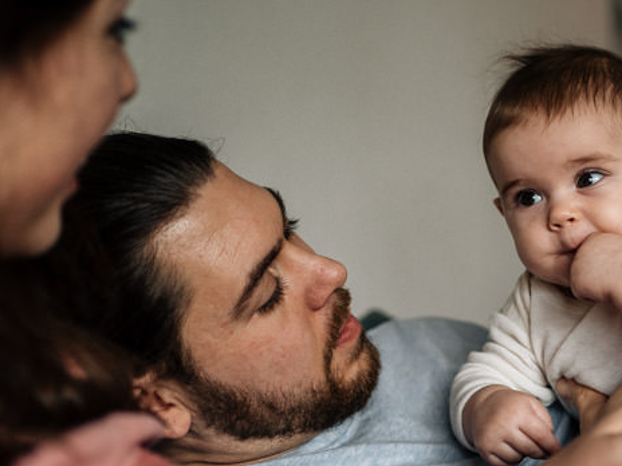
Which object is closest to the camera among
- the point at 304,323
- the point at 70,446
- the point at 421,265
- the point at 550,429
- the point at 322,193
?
the point at 70,446

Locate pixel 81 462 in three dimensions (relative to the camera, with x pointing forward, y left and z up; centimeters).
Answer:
(65, 16, -16)

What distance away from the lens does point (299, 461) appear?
3.69 feet

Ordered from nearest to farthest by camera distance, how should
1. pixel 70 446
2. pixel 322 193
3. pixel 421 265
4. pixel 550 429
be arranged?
pixel 70 446
pixel 550 429
pixel 322 193
pixel 421 265

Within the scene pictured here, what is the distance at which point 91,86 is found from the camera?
2.16ft

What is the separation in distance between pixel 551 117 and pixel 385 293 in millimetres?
920

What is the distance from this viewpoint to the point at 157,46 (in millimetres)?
1419

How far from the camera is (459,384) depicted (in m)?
1.13

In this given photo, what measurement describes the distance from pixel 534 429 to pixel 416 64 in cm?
125

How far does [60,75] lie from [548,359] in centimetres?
71

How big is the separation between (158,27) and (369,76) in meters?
0.61

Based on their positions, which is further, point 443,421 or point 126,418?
point 443,421

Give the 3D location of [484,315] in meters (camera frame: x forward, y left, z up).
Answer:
(2.34, -0.46, -0.22)

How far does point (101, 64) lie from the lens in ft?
2.18

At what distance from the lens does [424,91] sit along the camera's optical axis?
210 cm

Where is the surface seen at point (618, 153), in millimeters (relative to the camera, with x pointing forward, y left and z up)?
(1028, -364, 95)

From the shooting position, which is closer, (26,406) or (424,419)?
(26,406)

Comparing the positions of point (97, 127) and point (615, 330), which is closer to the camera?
point (97, 127)

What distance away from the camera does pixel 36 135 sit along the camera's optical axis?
0.63 m

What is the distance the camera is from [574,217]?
3.34 feet

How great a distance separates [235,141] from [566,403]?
742mm

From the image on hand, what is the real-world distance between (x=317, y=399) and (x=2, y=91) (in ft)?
2.11

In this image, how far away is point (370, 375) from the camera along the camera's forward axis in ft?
3.95
